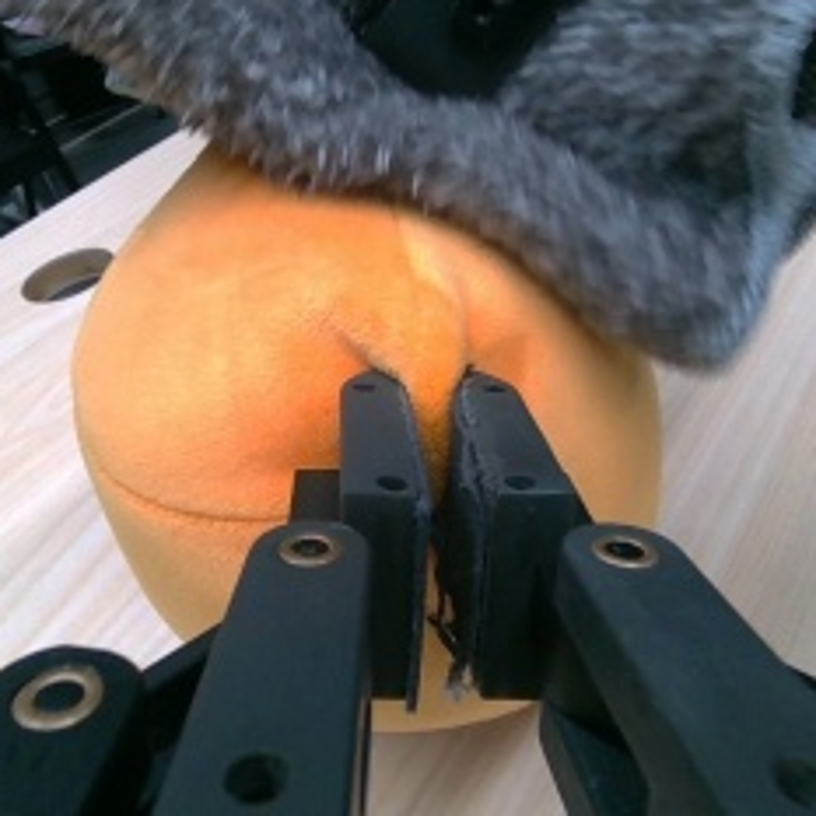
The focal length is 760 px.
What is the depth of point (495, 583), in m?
0.077
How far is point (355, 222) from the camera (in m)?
0.125
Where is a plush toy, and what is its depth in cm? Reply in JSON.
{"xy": [523, 215], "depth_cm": 12.3}
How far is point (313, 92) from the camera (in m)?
0.121
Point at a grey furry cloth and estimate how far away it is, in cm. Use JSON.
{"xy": [649, 169], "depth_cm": 12.2}
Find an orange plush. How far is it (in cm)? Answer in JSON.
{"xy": [278, 288], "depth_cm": 10.4}
